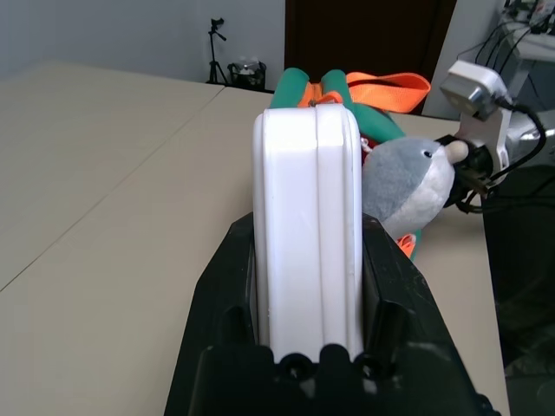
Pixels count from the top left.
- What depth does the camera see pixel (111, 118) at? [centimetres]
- I'd estimate 72.2 cm.
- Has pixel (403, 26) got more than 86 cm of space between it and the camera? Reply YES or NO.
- YES
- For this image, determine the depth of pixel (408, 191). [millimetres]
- 230 mm or so.
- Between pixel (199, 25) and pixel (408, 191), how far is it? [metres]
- Around 2.561 m, point to point.
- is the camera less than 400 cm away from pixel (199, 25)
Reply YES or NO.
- YES
